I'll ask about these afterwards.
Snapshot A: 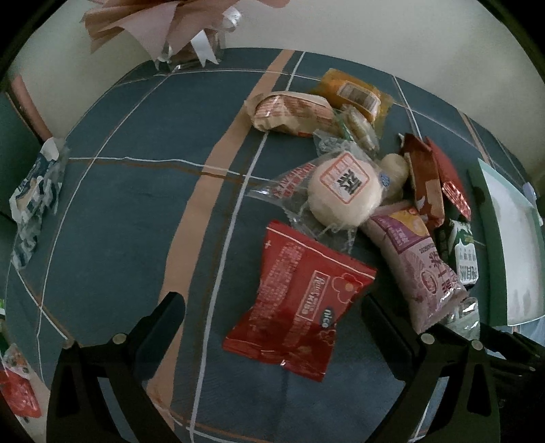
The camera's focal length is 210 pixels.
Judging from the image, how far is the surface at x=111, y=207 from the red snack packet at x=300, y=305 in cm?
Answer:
20.2 cm
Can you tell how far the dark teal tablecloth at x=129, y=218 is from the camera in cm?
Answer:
16.3 cm
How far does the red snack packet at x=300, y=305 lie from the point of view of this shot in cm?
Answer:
10.5 cm
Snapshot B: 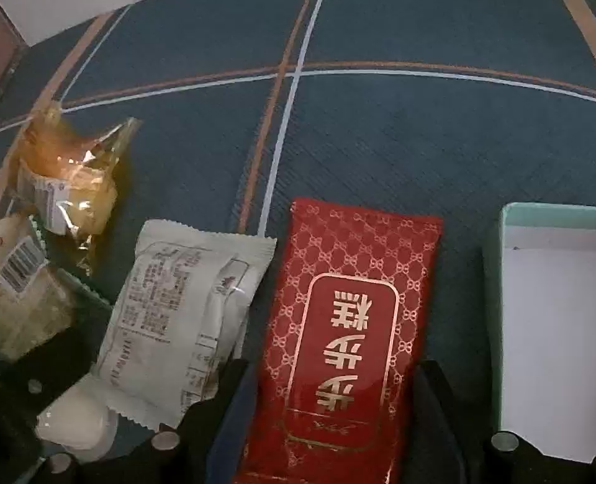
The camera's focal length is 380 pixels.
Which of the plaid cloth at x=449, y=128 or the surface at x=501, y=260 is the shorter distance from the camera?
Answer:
the surface at x=501, y=260
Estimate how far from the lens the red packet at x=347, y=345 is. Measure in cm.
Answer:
12.6 cm
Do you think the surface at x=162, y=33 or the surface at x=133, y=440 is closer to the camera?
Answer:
the surface at x=133, y=440
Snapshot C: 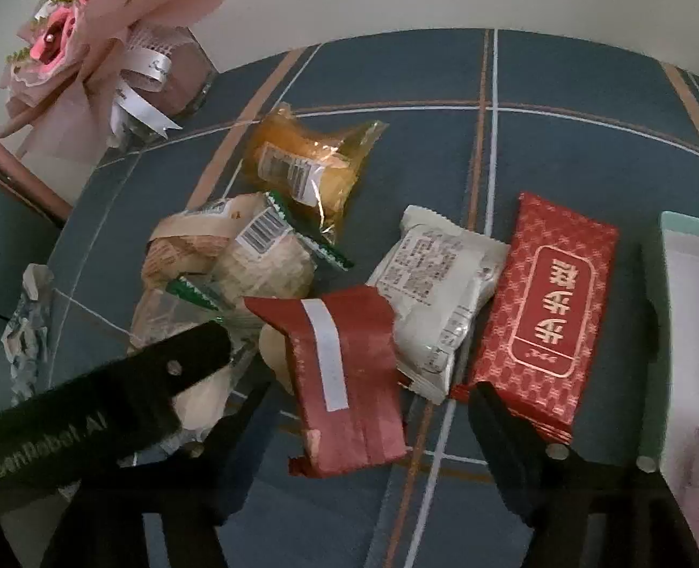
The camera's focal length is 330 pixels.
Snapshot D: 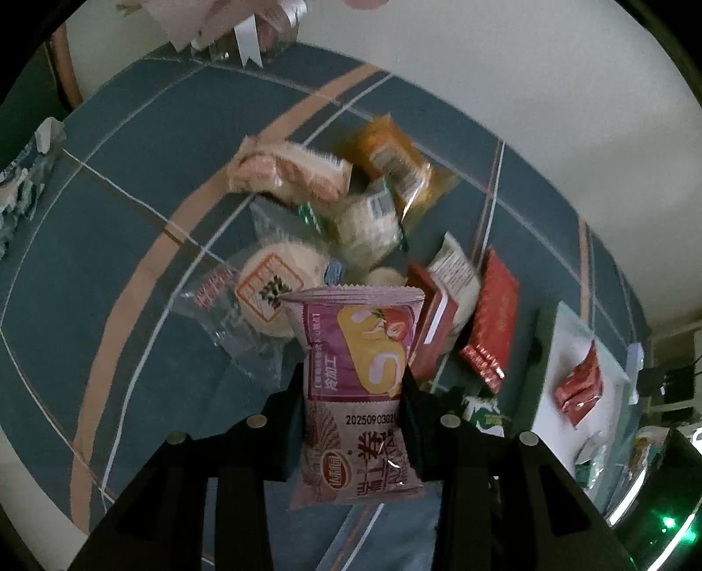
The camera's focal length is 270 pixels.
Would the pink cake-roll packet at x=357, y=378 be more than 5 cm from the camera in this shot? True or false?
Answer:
true
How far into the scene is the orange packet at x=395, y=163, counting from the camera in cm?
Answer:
18.5 cm
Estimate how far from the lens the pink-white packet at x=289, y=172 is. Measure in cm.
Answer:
17.1 cm
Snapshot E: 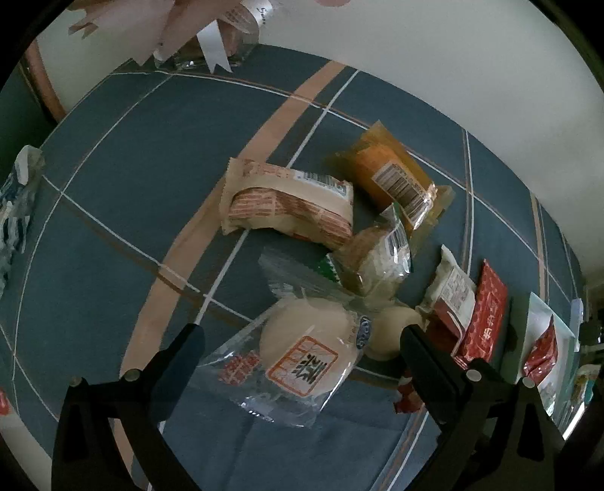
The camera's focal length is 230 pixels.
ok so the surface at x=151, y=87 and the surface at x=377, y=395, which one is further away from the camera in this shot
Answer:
the surface at x=151, y=87
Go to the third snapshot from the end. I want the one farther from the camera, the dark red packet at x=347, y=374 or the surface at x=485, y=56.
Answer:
the surface at x=485, y=56
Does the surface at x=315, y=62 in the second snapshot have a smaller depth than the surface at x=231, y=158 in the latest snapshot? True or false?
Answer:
false
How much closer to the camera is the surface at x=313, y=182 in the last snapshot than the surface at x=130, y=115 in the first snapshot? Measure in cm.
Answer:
8.9 cm
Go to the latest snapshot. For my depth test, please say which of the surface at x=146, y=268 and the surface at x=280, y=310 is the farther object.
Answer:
the surface at x=146, y=268
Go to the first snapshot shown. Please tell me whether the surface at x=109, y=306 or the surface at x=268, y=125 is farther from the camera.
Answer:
the surface at x=268, y=125
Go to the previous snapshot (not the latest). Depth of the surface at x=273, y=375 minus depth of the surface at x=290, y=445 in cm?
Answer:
8.2 cm
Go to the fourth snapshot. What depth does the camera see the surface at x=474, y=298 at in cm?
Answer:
20.1 cm
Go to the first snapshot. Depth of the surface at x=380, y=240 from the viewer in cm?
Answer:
13.6 cm
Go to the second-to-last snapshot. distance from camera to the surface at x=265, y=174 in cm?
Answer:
17.1 cm
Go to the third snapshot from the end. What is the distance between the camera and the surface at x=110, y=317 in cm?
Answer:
24.9 cm
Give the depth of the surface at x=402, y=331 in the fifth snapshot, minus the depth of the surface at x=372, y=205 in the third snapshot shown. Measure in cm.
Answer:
-9.4 cm
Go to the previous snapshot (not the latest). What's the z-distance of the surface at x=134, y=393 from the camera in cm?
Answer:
13.6 cm
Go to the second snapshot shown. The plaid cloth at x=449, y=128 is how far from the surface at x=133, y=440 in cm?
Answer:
20.3 cm
